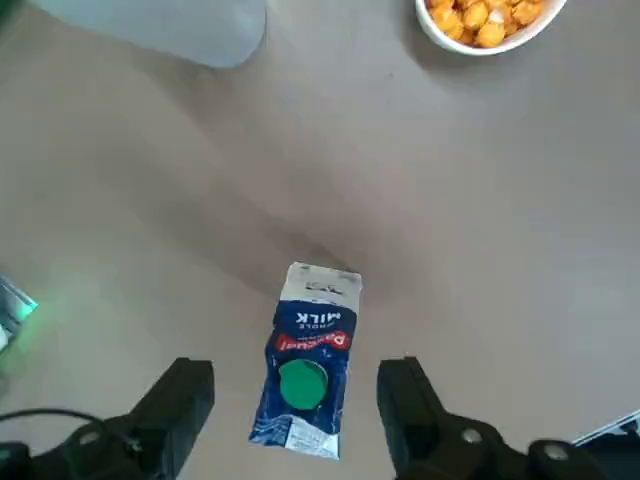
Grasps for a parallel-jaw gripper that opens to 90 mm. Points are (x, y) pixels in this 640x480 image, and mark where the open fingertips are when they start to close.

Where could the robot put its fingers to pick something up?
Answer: [[252, 370], [360, 385]]

